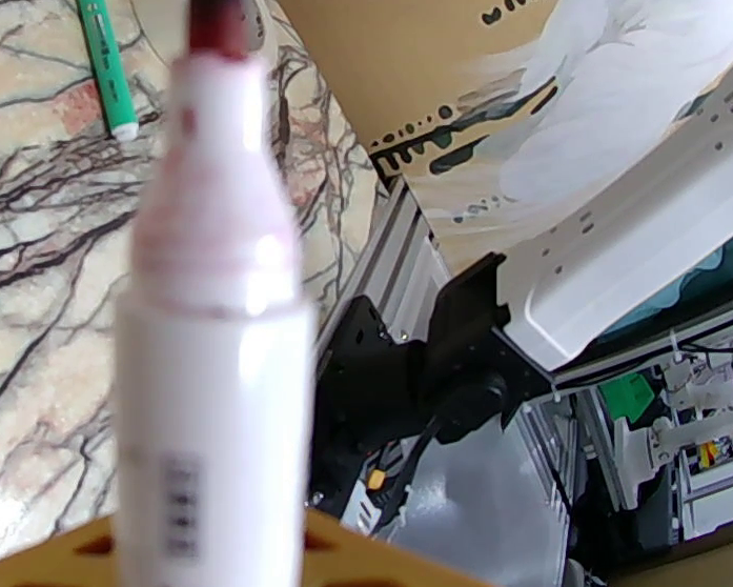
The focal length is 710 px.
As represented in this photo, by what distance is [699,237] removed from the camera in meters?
0.329

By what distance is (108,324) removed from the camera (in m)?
0.317

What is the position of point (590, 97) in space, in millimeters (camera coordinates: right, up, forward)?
(227, 180, 644)

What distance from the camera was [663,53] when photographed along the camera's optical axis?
0.604 m

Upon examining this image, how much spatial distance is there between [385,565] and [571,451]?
3.476ft

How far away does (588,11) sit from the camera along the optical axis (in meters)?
0.600

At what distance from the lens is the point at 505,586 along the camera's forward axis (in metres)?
0.675

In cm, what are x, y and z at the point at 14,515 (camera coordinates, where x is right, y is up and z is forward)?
(-13.3, -9.4, 24.3)

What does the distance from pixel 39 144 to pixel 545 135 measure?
50.6cm

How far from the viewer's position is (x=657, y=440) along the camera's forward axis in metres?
1.297

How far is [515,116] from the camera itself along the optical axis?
2.199ft

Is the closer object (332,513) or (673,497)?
(332,513)

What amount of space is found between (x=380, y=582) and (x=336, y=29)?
64.9 cm

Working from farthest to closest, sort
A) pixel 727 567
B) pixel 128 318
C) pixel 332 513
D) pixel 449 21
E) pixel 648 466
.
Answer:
pixel 727 567 → pixel 648 466 → pixel 449 21 → pixel 332 513 → pixel 128 318

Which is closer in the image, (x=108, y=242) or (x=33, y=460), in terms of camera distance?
(x=33, y=460)

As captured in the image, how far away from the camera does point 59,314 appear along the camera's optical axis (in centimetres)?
29.2

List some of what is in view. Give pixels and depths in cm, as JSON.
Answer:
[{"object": "tape roll", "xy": [160, 2], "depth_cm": 39.7}, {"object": "uncapped marker", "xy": [215, 340], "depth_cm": 4.6}]

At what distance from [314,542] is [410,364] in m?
0.356
